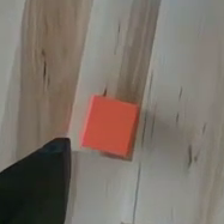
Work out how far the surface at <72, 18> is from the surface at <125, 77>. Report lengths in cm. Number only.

5

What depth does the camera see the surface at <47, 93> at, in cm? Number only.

26

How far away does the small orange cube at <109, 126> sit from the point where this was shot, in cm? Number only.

23

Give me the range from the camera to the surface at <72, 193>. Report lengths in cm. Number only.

26

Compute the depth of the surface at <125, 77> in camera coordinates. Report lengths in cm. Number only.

25

